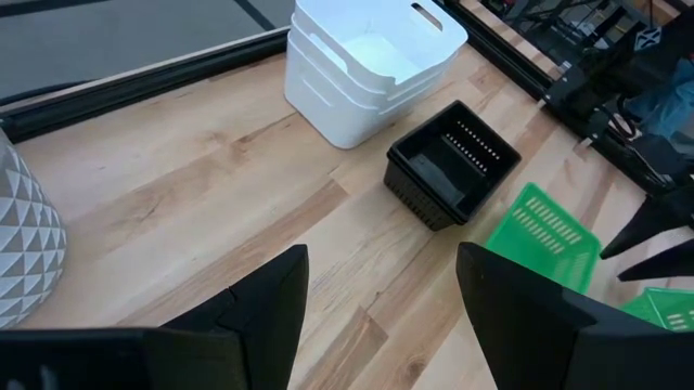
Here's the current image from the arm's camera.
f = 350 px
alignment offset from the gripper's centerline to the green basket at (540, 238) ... 24.3 centimetres to the right; 15.4 centimetres down.
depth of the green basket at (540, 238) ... 46.6 centimetres.
